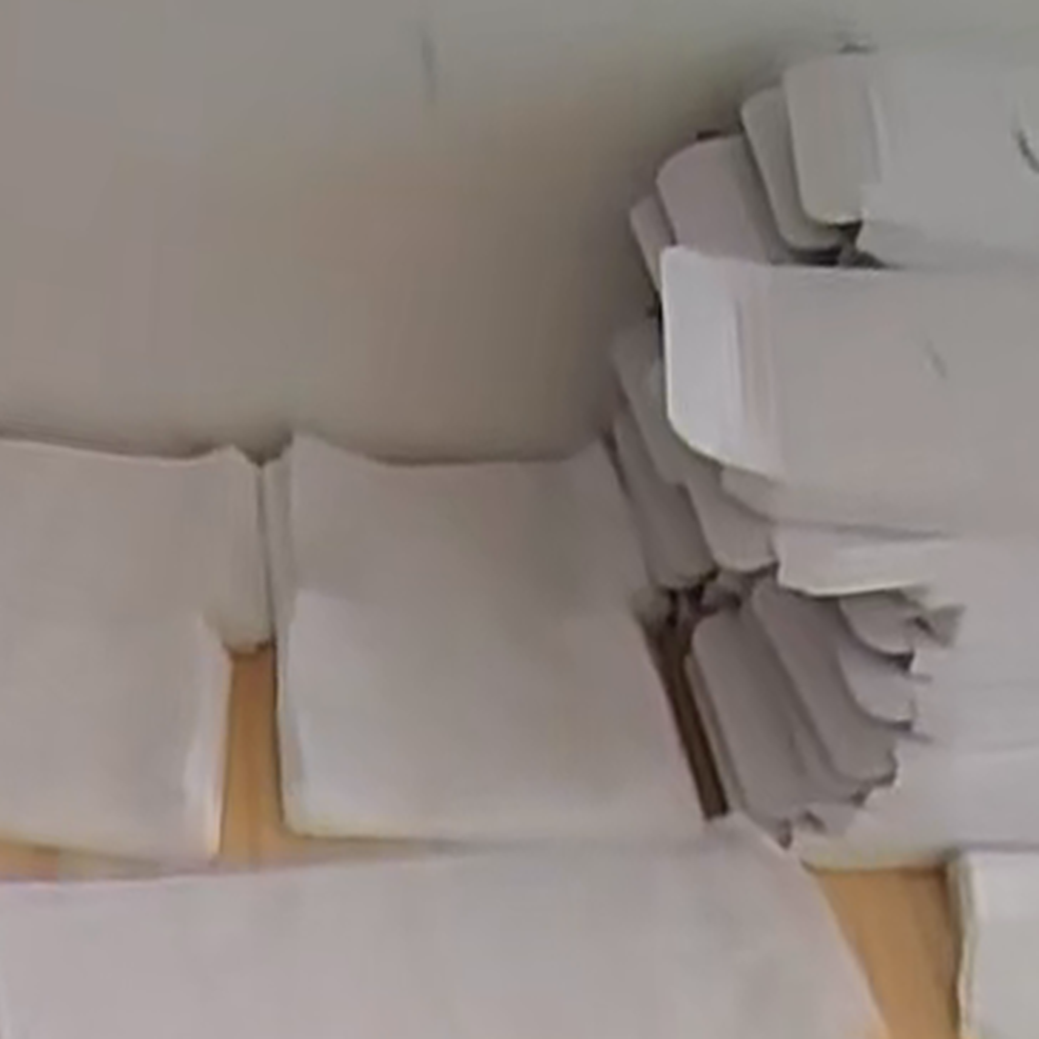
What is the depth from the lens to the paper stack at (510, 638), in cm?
64.7
